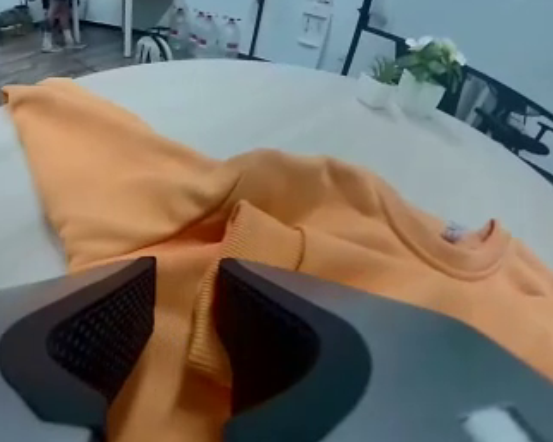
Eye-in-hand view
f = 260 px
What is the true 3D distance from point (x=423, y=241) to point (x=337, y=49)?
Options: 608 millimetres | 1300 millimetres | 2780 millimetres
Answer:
2780 millimetres
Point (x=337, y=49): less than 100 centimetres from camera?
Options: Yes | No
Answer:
No
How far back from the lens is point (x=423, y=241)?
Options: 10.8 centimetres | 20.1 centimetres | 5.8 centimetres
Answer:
20.1 centimetres
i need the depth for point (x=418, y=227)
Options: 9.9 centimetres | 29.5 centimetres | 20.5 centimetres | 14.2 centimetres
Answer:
20.5 centimetres
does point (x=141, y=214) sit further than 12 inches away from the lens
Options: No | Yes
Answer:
No
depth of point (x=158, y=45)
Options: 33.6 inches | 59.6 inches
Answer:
59.6 inches
